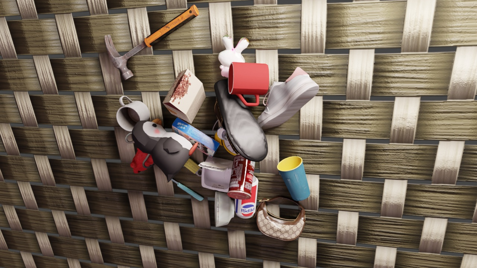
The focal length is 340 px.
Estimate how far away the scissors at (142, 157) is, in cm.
109.4
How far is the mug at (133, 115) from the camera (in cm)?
108.2
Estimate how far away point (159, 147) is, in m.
0.933
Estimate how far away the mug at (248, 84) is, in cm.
92.8
